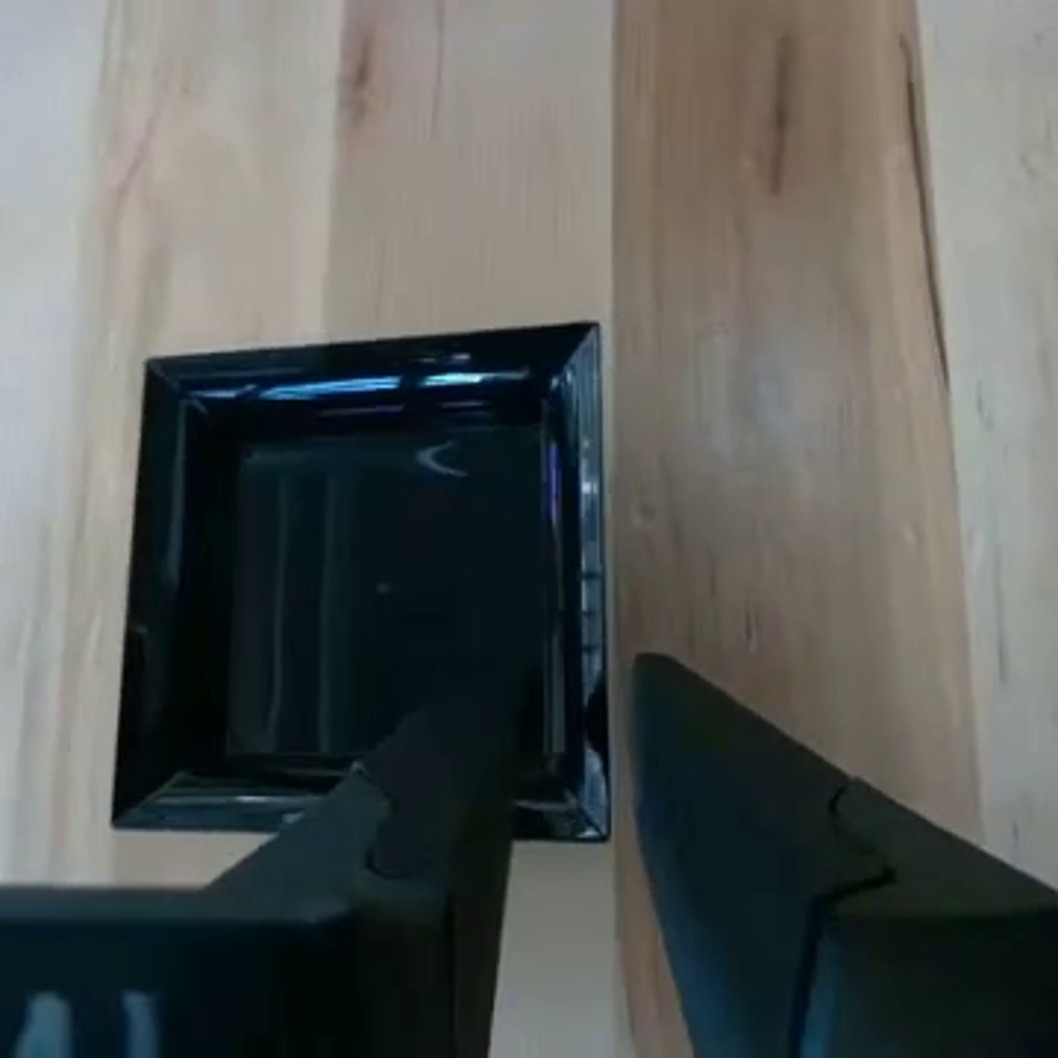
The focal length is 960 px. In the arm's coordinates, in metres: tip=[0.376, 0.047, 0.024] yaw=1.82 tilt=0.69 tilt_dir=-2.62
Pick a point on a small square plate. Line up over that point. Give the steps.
Small square plate: pixel (362, 574)
Going straight down, the gripper lands at: (589, 708)
Gap right in the image ≈ -0.028 m
Gap up in the image ≈ 0.017 m
Image right, in the arm's axes = (cos(yaw), sin(yaw)) = (cos(1.82), sin(1.82)) = (-0.247, 0.969)
Image up, in the arm's axes = (-sin(yaw), cos(yaw)) = (-0.969, -0.247)
Move = gap right × image right + gap up × image up = -0.028 × (-0.247, 0.969) + 0.017 × (-0.969, -0.247) = (-0.010, -0.031) m
Target = tip + move = (0.376, 0.047) + (-0.010, -0.031) = (0.366, 0.016) m
Length of the move = √((-0.010)² + (-0.031)²) = 0.033 m
Lined up already (within 0.02 m)? 0.033 ≥ 0.02, so no
